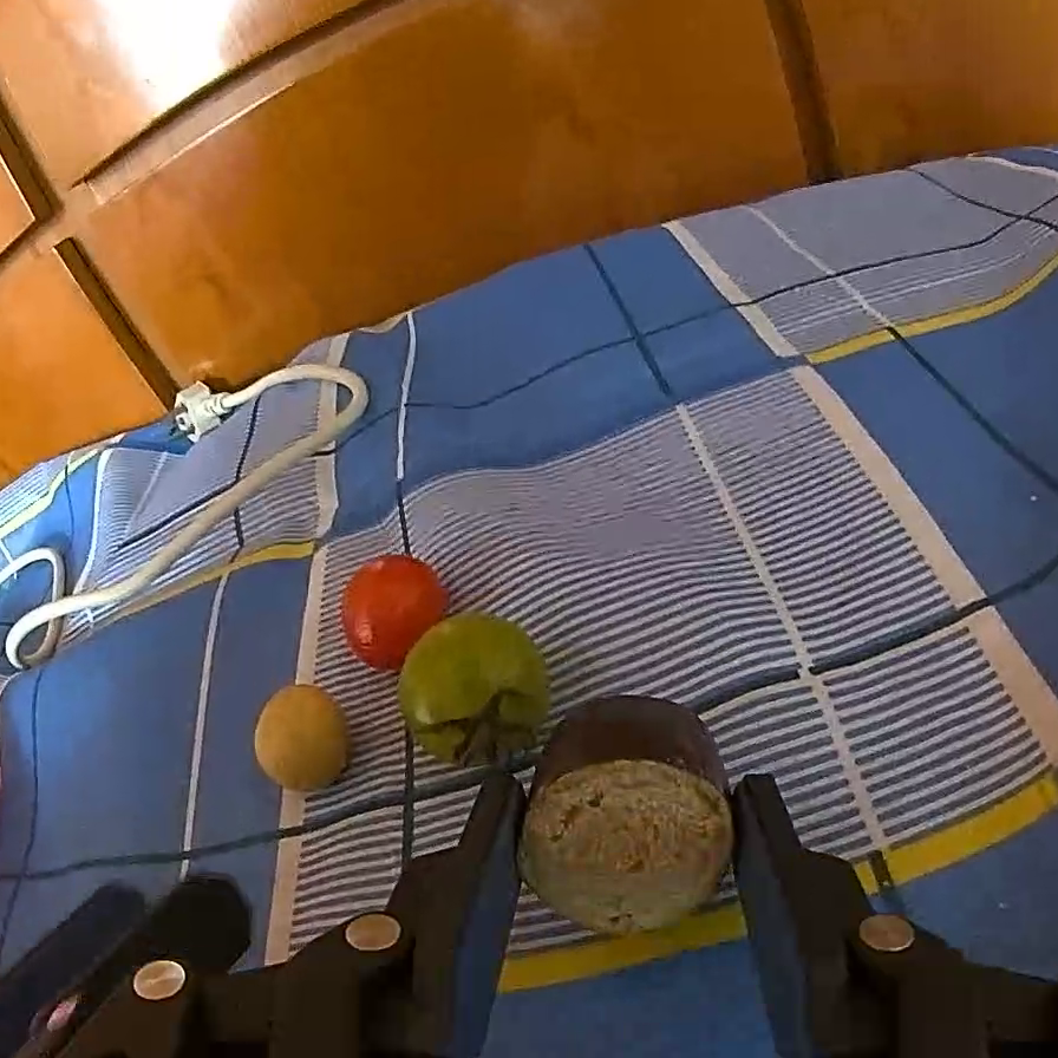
Keeping the small tan ball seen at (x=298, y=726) where it is, which way must the green tomato seen at (x=475, y=690) be moved to reach it, right or left?
=> left
Is the green tomato seen at (x=475, y=690) too wide to grasp if the fingers open to 7 centimetres? Reply YES or NO.
=> NO
With respect to the green tomato seen at (x=475, y=690), what is the relative position of the red tomato seen at (x=390, y=603) along the camera's left/right, up/down and forward/back axes? I need it in cm. Positive means right and down and forward.
=> [-3.0, -1.7, 3.5]
